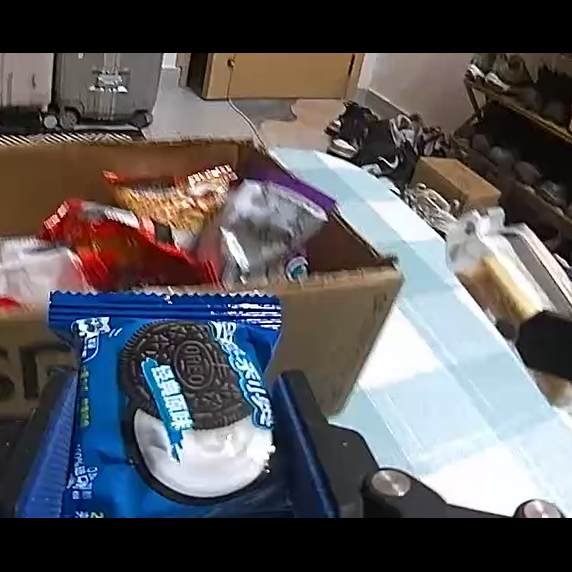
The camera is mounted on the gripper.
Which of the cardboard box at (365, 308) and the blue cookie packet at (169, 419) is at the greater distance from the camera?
The cardboard box
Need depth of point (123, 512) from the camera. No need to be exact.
Roughly 9 centimetres
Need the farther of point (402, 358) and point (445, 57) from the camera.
Point (445, 57)
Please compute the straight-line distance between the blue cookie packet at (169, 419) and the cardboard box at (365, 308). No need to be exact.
Roughly 19 centimetres
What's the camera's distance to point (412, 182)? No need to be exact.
Roughly 209 centimetres
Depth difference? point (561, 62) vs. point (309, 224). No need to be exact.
Roughly 159 centimetres
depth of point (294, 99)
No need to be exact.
Roughly 290 centimetres
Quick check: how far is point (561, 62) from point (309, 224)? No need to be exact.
Roughly 219 centimetres
